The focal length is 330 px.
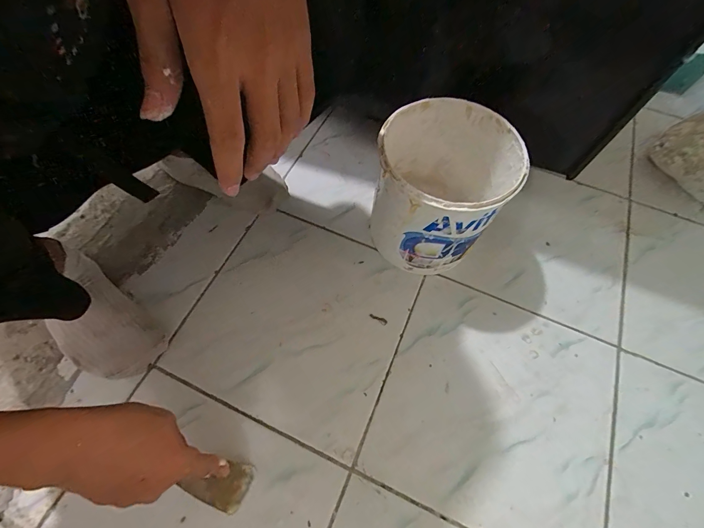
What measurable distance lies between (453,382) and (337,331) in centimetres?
17.6

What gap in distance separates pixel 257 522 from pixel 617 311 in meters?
0.58

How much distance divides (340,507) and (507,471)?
212 millimetres

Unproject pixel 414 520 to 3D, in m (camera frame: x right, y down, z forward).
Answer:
(0.074, 0.301, 0.383)

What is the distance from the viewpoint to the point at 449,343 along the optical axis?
1.561 ft

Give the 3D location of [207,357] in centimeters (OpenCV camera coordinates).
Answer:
(-20.3, 13.1, 45.8)

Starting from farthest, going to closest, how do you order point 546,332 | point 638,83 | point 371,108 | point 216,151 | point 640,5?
1. point 371,108
2. point 546,332
3. point 638,83
4. point 640,5
5. point 216,151

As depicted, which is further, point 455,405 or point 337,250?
point 337,250

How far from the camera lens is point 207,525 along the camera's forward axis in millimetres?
372

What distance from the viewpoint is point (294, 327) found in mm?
481

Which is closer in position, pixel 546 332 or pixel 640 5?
pixel 640 5

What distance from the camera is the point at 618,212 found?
61.2 centimetres

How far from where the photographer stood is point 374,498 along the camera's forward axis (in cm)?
39.1

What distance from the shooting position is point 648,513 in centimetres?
39.7

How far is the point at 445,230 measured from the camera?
0.40 metres

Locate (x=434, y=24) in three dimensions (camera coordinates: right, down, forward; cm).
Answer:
(12.6, -36.5, 49.7)

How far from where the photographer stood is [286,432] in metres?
0.42

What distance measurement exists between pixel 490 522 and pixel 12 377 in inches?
25.05

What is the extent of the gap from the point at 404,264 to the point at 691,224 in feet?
1.85

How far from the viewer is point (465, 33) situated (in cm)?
47.0

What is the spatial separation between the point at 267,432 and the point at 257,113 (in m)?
0.38

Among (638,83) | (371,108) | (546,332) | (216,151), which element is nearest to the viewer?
(216,151)

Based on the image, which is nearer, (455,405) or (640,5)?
(640,5)
